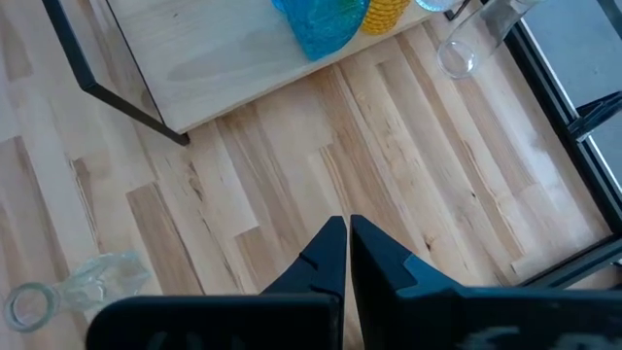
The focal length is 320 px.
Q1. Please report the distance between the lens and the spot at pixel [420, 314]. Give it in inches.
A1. 1.9 in

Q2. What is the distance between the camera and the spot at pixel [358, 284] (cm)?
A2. 8.7 cm

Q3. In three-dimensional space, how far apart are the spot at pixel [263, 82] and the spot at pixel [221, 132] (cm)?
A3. 8.8 cm

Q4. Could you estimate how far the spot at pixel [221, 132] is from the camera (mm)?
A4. 397 mm

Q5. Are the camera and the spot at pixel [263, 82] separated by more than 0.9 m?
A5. no

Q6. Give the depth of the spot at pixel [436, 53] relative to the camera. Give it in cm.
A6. 42.9 cm

